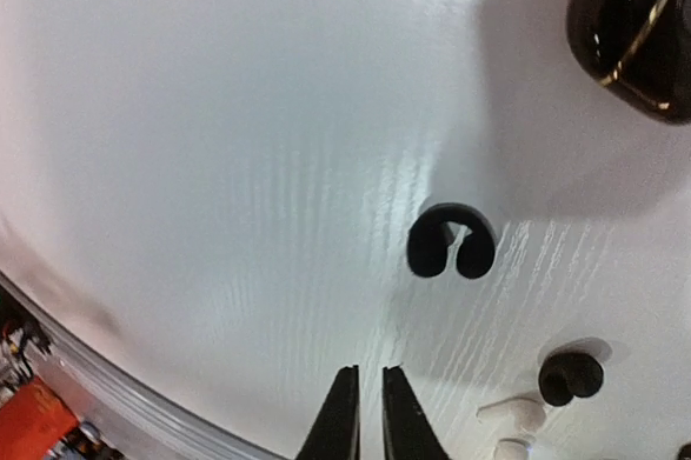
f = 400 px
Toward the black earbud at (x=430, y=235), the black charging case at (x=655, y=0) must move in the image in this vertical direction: down.
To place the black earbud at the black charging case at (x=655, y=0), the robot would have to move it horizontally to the right in the image.
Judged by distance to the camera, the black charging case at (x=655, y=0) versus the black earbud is closer.
